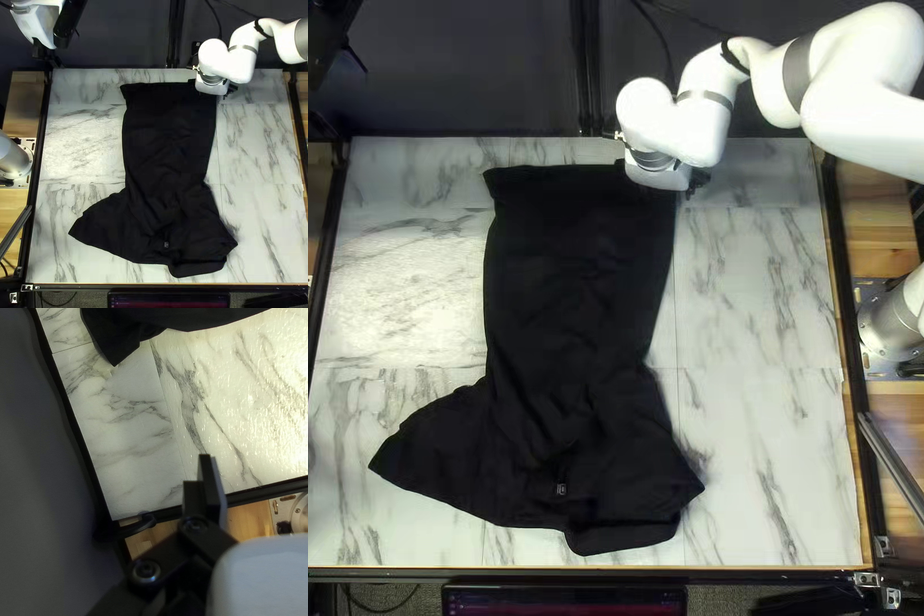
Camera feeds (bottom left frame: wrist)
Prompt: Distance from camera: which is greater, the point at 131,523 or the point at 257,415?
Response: point at 131,523

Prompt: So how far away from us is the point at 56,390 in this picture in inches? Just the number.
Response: 20.7

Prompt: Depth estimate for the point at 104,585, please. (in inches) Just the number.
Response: 22.3

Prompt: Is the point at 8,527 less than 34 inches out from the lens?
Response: Yes

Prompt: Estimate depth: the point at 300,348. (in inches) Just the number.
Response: 18.8

